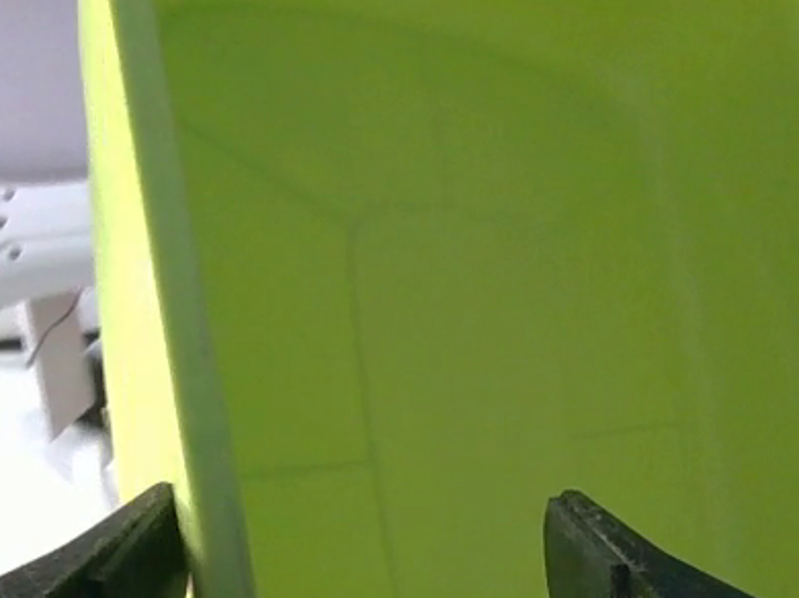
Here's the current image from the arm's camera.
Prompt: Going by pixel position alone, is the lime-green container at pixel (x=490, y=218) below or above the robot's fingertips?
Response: above

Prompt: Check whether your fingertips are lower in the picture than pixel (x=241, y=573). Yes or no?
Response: no

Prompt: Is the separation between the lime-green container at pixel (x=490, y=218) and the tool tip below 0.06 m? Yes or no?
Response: no

